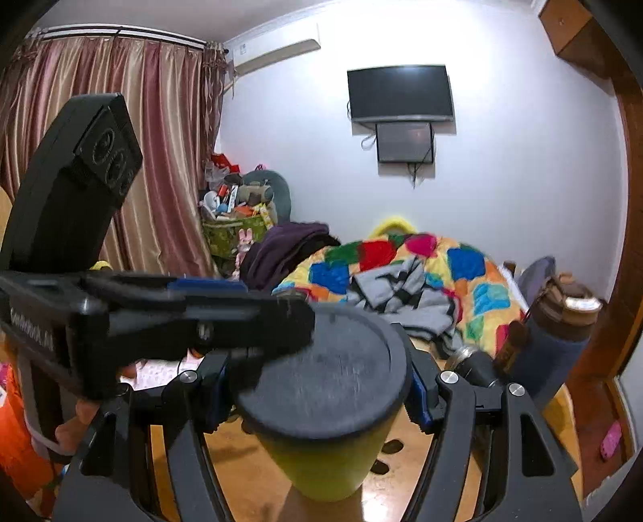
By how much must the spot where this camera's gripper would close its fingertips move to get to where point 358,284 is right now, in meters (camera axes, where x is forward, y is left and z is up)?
(0.602, -0.127, -0.015)

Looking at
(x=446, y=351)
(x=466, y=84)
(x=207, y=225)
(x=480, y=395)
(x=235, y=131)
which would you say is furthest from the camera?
(x=235, y=131)

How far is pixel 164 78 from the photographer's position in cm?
131.3

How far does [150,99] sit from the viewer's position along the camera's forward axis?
1.276 metres

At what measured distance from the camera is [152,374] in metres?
0.550

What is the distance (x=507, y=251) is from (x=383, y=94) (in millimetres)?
1454

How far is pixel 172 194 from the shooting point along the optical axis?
5.348 feet

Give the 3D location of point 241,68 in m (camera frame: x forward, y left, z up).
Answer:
(1.705, 0.700, 1.880)

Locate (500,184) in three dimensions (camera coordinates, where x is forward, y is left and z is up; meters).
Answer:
(1.310, -1.293, 0.581)

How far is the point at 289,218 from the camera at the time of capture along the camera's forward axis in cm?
195.7

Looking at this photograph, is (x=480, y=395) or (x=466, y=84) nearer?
(x=480, y=395)

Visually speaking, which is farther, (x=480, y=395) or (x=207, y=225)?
(x=207, y=225)

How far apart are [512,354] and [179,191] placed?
2.088m

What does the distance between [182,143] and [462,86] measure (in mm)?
2218

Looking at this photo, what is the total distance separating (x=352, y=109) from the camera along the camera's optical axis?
1536mm

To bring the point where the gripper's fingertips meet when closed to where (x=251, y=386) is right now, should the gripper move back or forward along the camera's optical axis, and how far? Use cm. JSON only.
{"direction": "back", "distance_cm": 5.7}

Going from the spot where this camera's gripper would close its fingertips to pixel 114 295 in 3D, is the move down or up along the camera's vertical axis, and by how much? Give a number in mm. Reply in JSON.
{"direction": "up", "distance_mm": 29}

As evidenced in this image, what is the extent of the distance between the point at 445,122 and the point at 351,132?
2.312 ft

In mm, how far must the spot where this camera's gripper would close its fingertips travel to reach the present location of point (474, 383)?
190

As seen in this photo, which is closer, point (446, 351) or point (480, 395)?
point (480, 395)

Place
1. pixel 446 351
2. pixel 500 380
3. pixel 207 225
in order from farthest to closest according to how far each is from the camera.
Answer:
1. pixel 207 225
2. pixel 446 351
3. pixel 500 380

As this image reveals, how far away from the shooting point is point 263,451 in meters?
0.199

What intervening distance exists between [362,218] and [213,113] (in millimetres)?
1746

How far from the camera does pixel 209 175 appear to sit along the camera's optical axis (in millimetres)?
2024

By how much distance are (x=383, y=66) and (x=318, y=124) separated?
27.64 inches

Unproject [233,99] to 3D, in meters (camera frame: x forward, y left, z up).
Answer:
(1.943, 0.809, 1.649)

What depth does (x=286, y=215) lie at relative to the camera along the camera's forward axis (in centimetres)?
193.6
